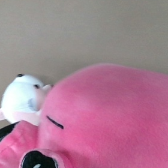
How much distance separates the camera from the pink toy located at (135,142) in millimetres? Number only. 175
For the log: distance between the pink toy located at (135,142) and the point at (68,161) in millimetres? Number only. 51
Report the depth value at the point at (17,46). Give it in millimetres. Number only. 651
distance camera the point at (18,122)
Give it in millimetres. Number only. 210
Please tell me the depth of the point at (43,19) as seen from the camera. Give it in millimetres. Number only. 601
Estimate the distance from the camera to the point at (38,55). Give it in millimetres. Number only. 619
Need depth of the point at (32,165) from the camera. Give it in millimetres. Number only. 140
